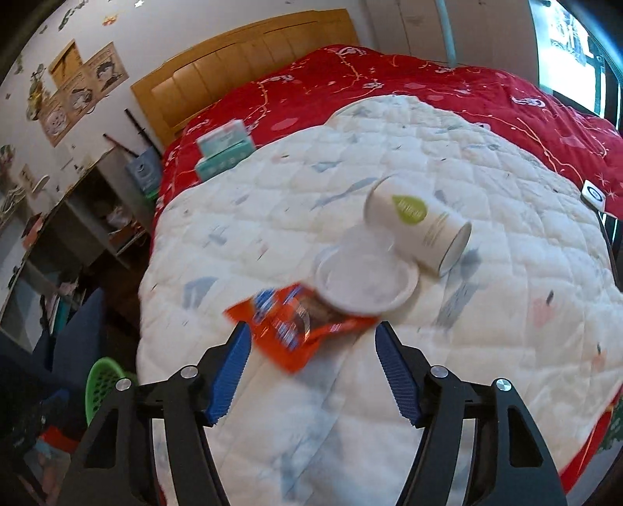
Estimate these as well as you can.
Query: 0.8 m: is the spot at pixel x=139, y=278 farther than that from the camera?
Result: yes
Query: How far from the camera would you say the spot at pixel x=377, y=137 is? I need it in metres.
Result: about 0.415 m
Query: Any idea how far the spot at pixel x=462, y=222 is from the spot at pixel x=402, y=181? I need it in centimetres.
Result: about 6.6 cm
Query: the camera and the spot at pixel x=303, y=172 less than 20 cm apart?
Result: no
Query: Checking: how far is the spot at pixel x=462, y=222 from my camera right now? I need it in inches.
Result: about 6.2 in
